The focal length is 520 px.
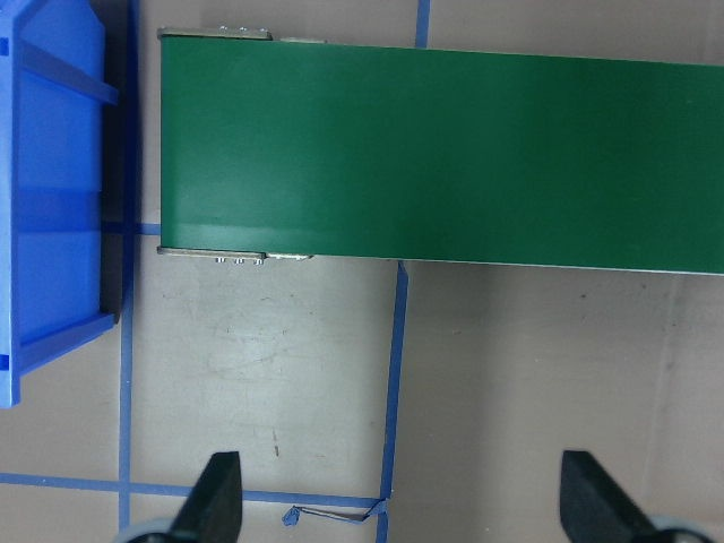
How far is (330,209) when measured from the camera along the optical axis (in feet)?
1.261

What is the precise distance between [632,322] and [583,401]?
83 mm

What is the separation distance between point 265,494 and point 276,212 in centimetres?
27.0

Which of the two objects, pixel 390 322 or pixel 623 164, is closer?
pixel 623 164

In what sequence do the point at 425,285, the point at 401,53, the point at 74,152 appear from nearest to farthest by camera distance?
1. the point at 401,53
2. the point at 74,152
3. the point at 425,285

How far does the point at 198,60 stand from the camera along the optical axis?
371mm

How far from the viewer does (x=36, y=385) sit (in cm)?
47.2

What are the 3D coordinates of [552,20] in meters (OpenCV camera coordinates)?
(0.156, -0.211, 0.436)

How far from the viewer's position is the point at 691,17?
437 millimetres

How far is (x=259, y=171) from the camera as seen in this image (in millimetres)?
381

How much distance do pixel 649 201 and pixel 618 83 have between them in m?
0.089

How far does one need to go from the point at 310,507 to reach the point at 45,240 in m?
0.319

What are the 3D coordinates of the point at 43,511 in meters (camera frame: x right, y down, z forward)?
(-0.299, 0.222, 0.486)

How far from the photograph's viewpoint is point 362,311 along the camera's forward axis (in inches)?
18.31

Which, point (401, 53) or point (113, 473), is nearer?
point (401, 53)

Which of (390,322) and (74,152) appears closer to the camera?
(74,152)

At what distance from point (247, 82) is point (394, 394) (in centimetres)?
28.7

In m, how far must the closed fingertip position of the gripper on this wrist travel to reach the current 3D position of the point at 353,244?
0.240

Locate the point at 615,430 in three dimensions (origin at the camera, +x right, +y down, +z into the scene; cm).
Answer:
(22.9, 14.3, 47.8)

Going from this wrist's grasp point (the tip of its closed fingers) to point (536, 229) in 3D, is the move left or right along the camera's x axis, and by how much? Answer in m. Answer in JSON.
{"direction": "right", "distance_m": 0.114}

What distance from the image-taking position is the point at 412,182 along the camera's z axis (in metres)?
0.383

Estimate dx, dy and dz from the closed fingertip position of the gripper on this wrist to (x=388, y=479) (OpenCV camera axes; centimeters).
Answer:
(0.9, 13.2, 32.2)

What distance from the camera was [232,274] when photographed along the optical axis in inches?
18.15

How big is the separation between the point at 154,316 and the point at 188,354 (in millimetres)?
45

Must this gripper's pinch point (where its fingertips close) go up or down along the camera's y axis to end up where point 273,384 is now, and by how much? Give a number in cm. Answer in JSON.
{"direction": "down", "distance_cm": 4.2}

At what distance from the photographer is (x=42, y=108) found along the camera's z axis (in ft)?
1.148

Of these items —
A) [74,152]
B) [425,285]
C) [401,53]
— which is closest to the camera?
[401,53]
